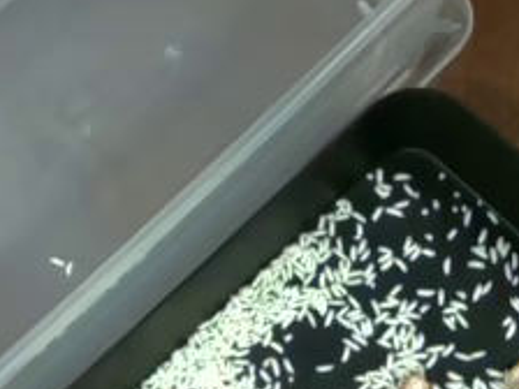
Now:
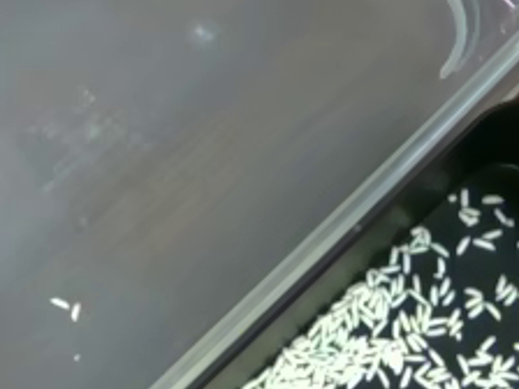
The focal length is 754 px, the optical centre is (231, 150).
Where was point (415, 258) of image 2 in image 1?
[339, 223]
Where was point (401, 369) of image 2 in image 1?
[326, 311]
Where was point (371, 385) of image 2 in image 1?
[301, 324]
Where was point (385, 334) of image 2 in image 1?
[313, 284]
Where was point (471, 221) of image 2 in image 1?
[384, 194]
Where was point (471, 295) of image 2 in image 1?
[383, 252]
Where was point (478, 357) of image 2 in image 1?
[387, 301]
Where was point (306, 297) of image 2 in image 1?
[247, 252]
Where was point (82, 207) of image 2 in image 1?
[77, 188]
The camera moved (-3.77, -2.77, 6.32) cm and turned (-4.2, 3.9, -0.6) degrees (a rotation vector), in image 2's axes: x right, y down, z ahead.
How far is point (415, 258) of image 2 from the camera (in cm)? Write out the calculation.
Match in image 1: (339, 223)
Lens distortion: small
Without the rotation = (339, 223) rotated by (4.2, -3.9, 0.6) degrees = (286, 168)
Parallax in x = 286 − 415 = -129 px
Pixels from centre = 286 − 231 = 55 px
Depth = (focal length × move right − pixels from centre × move ahead) ÷ parallax = (754 × (-3.77) − 55 × 6.32) ÷ (-129) = (-2842.58 − 347.6) ÷ (-129) = -3190.18 ÷ (-129) = 24.7 cm
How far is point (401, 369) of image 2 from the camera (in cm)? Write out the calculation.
Match in image 1: (326, 311)
Lens distortion: small
Without the rotation = (326, 311) rotated by (4.2, -3.9, 0.6) degrees = (272, 254)
Parallax in x = 272 − 401 = -129 px
Pixels from centre = 272 − 231 = 41 px
Depth = (focal length × move right − pixels from centre × move ahead) ÷ parallax = (754 × (-3.77) − 41 × 6.32) ÷ (-129) = (-2842.58 − 259.12) ÷ (-129) = -3101.7 ÷ (-129) = 24.0 cm
